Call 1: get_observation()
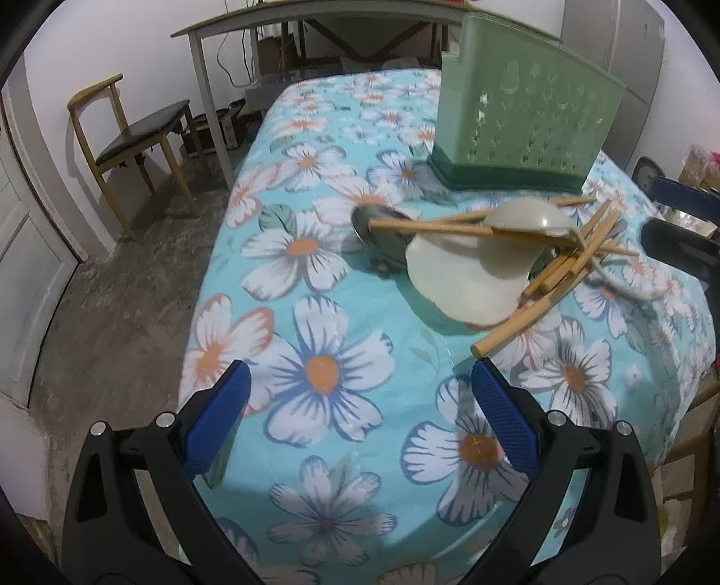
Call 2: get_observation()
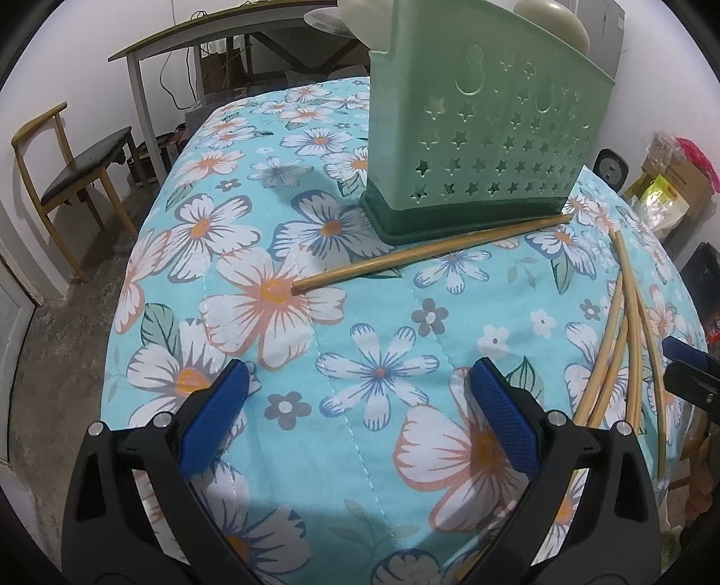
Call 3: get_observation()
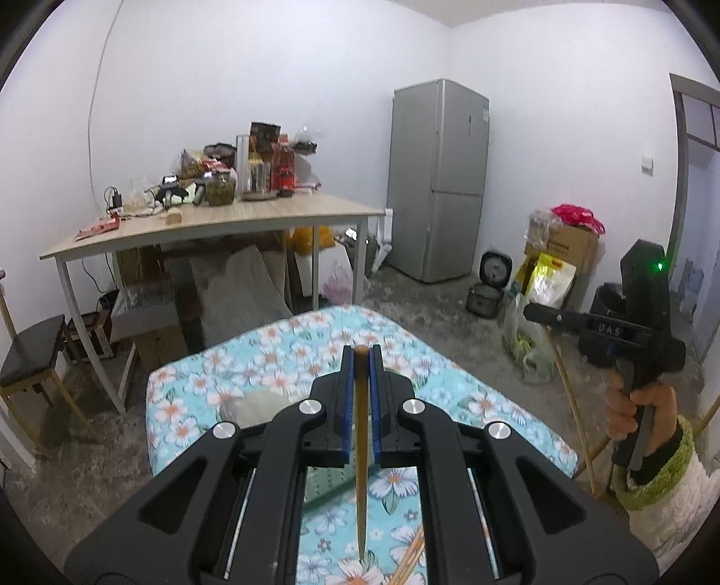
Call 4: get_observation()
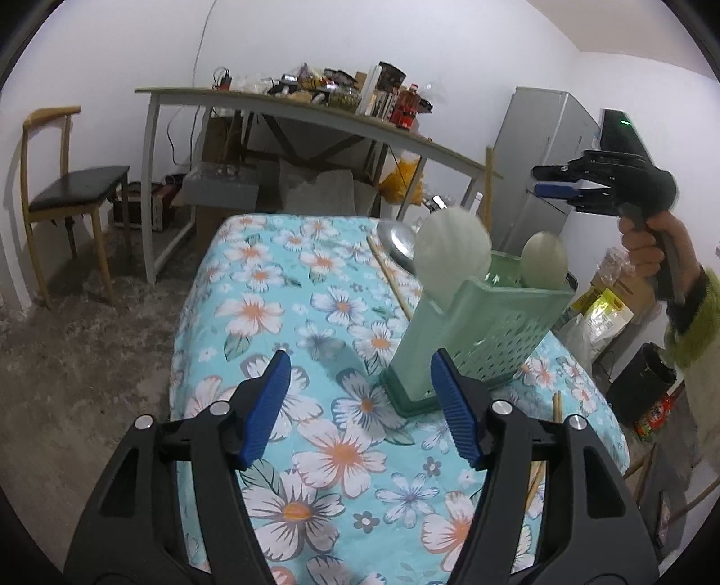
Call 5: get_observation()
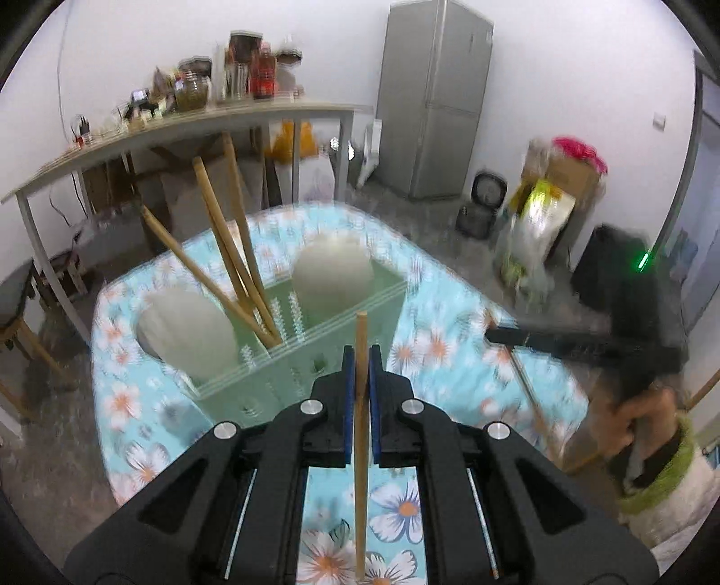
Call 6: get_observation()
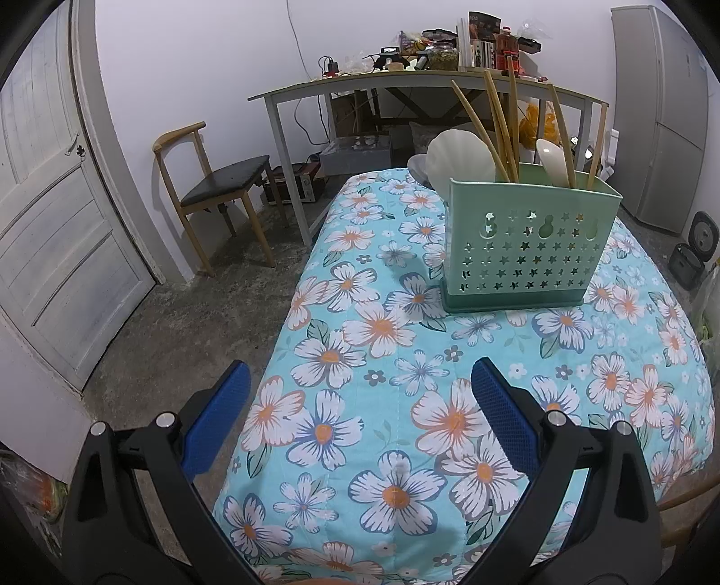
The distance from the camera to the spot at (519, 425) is 6.7 centimetres.
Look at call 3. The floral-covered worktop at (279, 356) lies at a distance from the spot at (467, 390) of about 37.8 centimetres.
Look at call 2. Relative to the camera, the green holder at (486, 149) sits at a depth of 12.9 centimetres.
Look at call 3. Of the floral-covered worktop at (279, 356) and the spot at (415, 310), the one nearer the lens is the floral-covered worktop at (279, 356).
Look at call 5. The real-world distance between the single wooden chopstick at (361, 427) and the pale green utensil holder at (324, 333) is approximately 7.7 centimetres.
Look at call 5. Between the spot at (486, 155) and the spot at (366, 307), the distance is 234.5 centimetres.
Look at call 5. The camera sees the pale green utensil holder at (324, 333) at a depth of 17.3 centimetres.
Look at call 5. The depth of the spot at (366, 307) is 19.4 centimetres.
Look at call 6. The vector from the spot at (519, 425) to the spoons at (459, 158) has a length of 21.9 centimetres.
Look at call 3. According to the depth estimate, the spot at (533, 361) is 115.1 centimetres from the camera.
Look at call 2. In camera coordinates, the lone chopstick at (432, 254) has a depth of 15.0 centimetres.
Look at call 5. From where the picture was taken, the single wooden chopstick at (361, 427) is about 10.6 centimetres away.
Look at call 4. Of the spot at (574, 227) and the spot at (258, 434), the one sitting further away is the spot at (574, 227).
